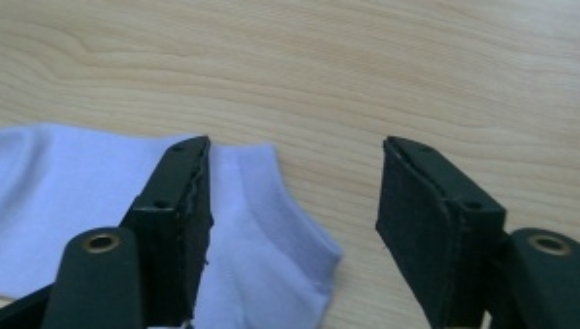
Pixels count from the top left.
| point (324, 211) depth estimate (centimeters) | 18 |
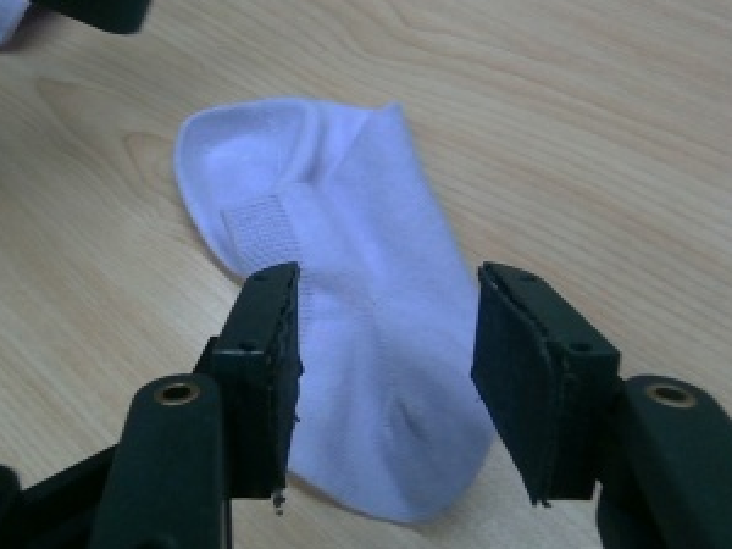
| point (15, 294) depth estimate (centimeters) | 16 |
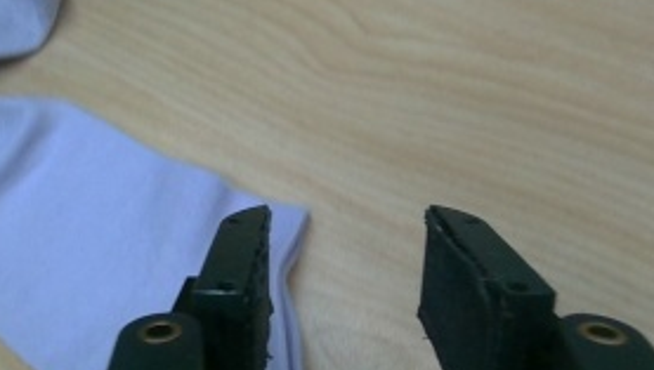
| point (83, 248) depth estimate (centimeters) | 17 |
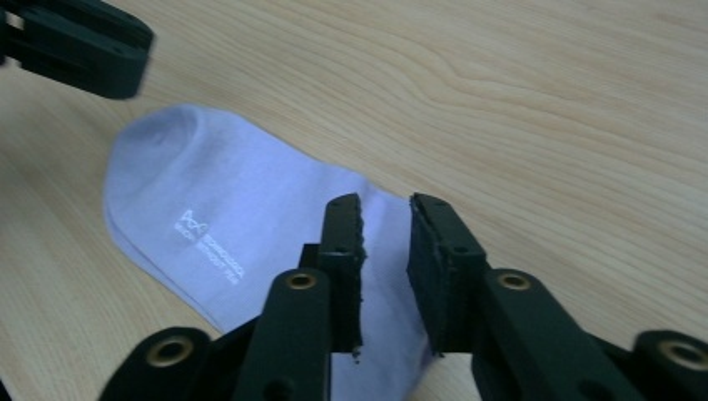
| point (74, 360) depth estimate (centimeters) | 15 |
